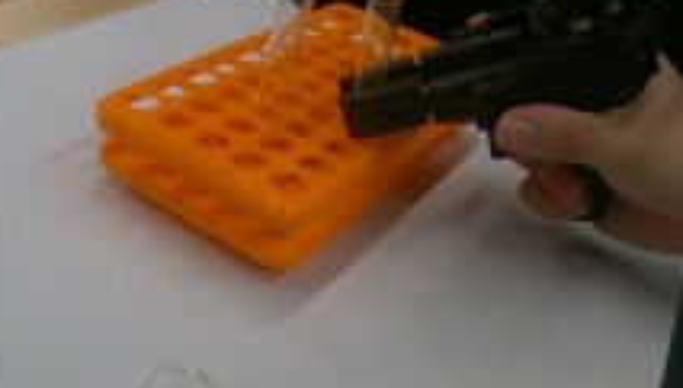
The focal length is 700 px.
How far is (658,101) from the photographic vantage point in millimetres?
333

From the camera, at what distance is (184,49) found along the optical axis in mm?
517

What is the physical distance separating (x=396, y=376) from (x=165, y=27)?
357mm

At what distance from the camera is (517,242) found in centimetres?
40.9

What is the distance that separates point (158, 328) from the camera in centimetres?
28.8

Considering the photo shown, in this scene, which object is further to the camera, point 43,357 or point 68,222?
point 68,222

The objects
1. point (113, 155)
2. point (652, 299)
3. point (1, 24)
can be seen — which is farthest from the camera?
point (1, 24)

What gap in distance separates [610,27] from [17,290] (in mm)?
277

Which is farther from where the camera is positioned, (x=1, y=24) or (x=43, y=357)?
(x=1, y=24)

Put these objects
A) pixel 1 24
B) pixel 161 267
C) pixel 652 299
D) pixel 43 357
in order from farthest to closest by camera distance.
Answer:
pixel 1 24, pixel 652 299, pixel 161 267, pixel 43 357

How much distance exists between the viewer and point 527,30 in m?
0.359

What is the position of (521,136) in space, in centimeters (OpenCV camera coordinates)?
(7.7, -2.4, 32.4)

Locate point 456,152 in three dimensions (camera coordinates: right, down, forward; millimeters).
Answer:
(74, -26, 478)

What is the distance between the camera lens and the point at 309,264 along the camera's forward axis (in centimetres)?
34.7

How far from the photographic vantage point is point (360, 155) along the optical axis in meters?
0.352

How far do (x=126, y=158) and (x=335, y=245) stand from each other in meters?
0.116

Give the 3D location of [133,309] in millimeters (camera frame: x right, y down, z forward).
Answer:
(-91, 50, 293)

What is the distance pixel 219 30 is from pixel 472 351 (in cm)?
34.3

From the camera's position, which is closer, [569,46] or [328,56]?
[569,46]

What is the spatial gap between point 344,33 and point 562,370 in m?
0.259

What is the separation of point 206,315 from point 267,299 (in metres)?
0.031

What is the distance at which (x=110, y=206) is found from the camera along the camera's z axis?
34.7cm

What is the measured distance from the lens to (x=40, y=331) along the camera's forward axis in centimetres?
26.9
